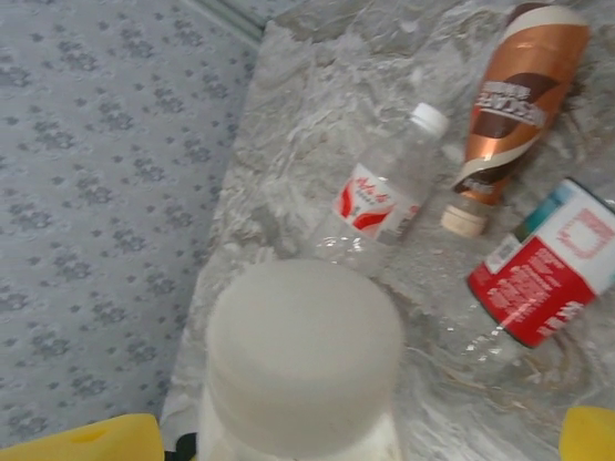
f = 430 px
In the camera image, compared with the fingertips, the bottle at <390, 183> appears higher.
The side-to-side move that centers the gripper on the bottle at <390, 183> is 2.8 centimeters to the right.
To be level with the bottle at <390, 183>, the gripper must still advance 28.2 centimeters.
